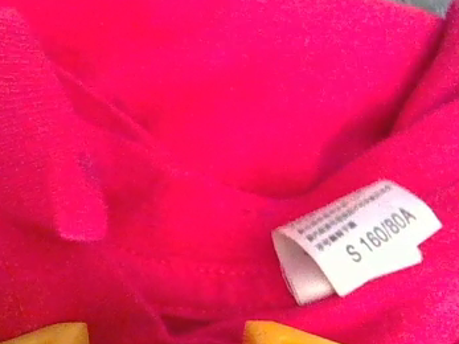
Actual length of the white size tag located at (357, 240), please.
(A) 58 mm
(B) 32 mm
B
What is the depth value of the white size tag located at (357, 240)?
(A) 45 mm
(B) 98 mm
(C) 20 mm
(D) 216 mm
B
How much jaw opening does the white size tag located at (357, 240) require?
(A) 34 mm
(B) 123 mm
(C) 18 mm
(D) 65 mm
C
